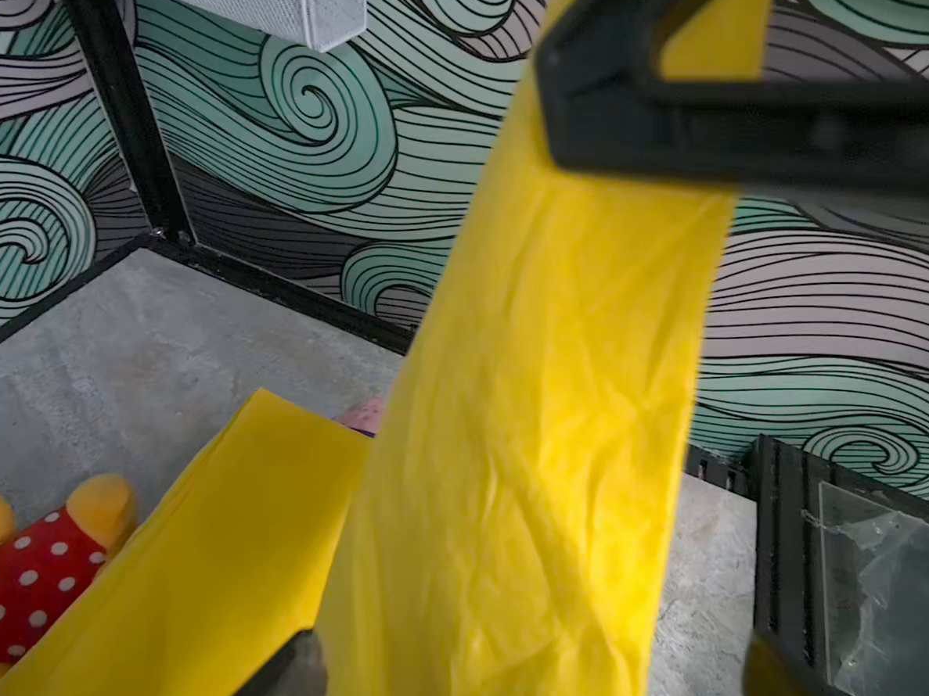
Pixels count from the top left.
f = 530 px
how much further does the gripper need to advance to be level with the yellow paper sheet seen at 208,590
163 mm

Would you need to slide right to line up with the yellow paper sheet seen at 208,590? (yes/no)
no

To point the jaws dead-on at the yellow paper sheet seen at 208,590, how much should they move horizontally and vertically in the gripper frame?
left 193 mm, down 176 mm

